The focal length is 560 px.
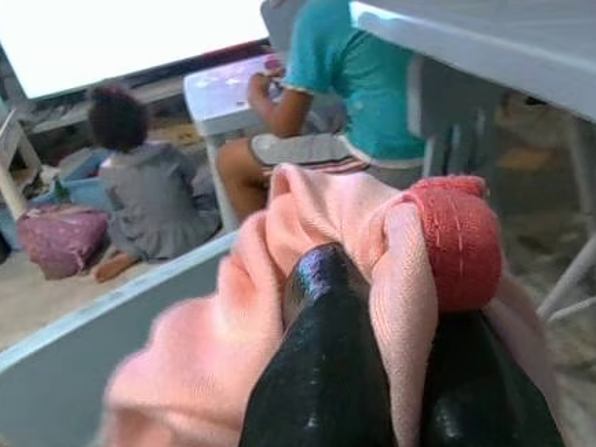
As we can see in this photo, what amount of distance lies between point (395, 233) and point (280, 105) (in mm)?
1062

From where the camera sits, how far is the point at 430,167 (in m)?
1.03

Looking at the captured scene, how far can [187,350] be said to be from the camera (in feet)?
0.36

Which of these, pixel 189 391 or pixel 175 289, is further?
pixel 175 289

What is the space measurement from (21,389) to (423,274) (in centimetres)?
43.2

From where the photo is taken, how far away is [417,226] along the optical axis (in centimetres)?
6.6

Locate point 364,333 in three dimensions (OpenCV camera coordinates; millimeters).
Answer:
(8, 13, 63)

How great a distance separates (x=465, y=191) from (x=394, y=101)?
0.96 meters

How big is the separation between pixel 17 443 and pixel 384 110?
78.1 centimetres

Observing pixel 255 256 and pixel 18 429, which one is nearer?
pixel 255 256

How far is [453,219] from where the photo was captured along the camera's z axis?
6.6 cm

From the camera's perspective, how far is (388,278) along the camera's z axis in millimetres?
65

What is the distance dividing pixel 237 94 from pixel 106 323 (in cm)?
100.6

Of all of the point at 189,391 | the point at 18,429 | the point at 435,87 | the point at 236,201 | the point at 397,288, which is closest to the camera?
the point at 397,288

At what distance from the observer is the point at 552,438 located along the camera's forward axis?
0.06 metres

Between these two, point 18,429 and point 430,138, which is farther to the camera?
point 430,138

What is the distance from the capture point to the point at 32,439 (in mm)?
426

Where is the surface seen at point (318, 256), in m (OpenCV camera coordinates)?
(0.003, 0.005, 0.089)

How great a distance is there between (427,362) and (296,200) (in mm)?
60

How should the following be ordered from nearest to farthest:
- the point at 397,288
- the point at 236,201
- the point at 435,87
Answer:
the point at 397,288 < the point at 435,87 < the point at 236,201

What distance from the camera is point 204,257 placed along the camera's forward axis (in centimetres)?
45.1

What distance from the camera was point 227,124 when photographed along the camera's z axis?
127.1 centimetres

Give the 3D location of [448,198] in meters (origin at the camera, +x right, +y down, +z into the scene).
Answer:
(0.019, -0.003, 0.069)
